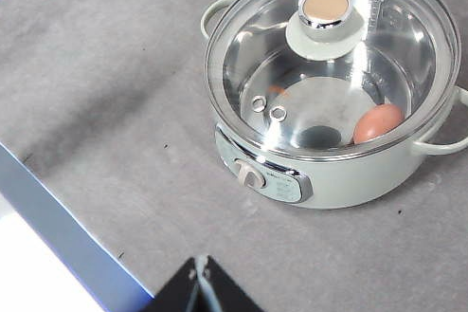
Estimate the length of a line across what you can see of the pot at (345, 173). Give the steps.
True size ≈ 23.6 cm
Opposite edges: (215, 120), (461, 42)
Size in pixels = √((461 − 215)² + (120 − 42)²) = 258 px
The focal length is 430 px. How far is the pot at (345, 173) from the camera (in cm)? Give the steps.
Distance from the camera = focal length × true size / size in pixels = 430 × 23.6 / 258 = 39.3 cm
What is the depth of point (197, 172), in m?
0.556
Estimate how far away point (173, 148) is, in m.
0.578
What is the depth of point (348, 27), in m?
0.375
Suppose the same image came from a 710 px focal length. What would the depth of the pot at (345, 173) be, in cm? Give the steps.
Distance from the camera = focal length × true size / size in pixels = 710 × 23.6 / 258 = 64.9 cm
